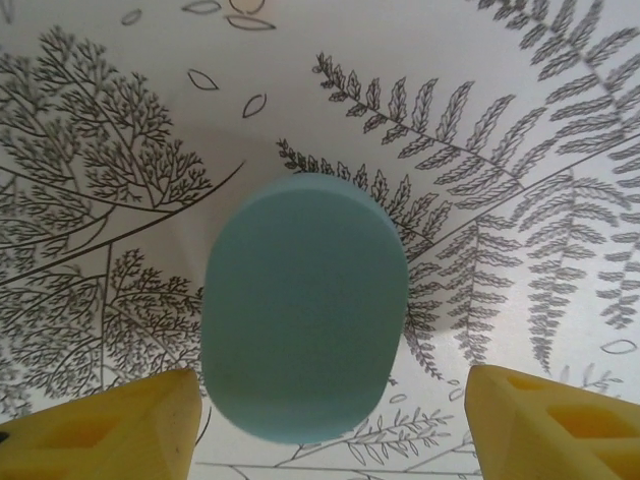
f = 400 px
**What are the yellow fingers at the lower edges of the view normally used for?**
They are normally used for grasping and holding objects.

**What's the camera's distance to the table @ column 525, row 118? [centimetres] Reply in plain English.**
9cm from the camera.

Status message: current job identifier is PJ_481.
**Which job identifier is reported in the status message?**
PJ_481

**Can you tell me which is farther away, the spot at pixel column 272, row 206 or the spot at pixel column 613, row 170? Reply in plain English.**
The spot at pixel column 613, row 170 is farther.

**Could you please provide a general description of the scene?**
A smooth, rounded object of a muted blue-green colour rests on a pale surface decorated with dark line drawings of ferns, leaves and branches. Two yellow gripper fingers are visible at the lower left and lower right of the view.

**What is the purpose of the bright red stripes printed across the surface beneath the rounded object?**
There are no red stripes; the surface has dark botanical drawings.

**What's the 3D distance the spot at pixel column 126, row 455 to the spot at pixel column 613, row 170? [centimetres] Reply in plain English.**
Around 12cm, point to point.

**how far is the table @ column 525, row 118 from the teal case @ column 304, row 306 in real life
[centimetres] Reply in plain English.**
approx 7cm

